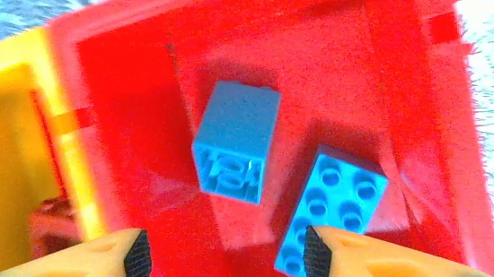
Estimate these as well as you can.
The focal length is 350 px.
**Question:** Answer right or left: which side of the flat brick at pixel (333, 204) is the gripper on in the image?
**Answer:** Left.

**Question:** In this photo, which way must the tilted brick at pixel (239, 142) travel vertically to reach the flat brick at pixel (333, 204): up or down?
**Answer:** Down.

**Question:** I'm trying to figure out the layout here. Is the tilted brick at pixel (239, 142) on the left or the right of the flat brick at pixel (333, 204) in the photo?
**Answer:** Left.

